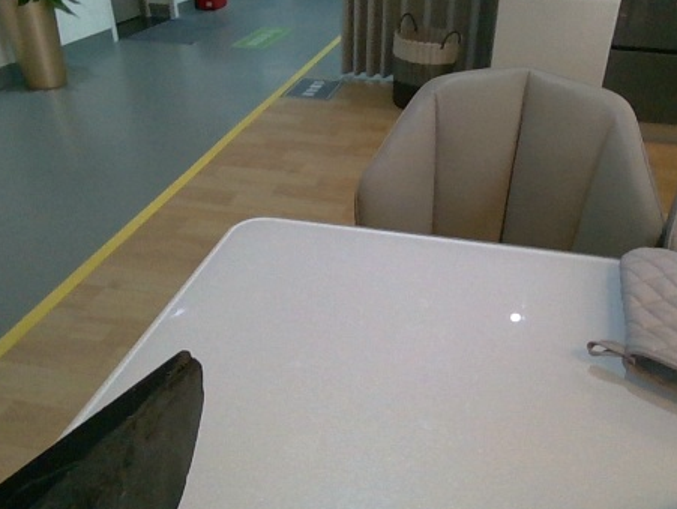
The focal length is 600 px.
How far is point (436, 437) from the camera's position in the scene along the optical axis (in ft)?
1.726

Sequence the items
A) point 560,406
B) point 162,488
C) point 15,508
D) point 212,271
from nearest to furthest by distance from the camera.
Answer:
point 15,508, point 162,488, point 560,406, point 212,271

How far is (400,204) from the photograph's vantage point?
918 mm

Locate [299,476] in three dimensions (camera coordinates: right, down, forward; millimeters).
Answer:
(-31, 182, 496)

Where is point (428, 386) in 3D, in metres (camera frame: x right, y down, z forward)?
(0.088, 0.129, 0.580)

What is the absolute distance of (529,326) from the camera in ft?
2.149

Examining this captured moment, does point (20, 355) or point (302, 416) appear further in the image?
point (20, 355)

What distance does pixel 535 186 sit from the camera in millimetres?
888

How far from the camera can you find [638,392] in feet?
1.836

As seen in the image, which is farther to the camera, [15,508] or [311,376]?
[311,376]

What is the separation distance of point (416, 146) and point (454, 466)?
517mm

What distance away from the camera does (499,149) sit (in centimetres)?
88.6

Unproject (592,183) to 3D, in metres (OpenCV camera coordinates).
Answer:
(0.374, -0.104, 0.853)

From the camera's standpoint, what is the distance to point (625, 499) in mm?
462

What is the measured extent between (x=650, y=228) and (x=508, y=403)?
0.431m

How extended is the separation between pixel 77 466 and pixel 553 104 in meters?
0.875

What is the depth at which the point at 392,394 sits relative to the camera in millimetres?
574

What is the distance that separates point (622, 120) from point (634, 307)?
306mm

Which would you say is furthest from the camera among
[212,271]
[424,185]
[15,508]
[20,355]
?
[20,355]

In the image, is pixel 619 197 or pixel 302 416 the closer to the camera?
pixel 302 416

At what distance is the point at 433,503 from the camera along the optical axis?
1.535 ft

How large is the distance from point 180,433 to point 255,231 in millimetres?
774

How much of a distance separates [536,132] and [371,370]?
469mm
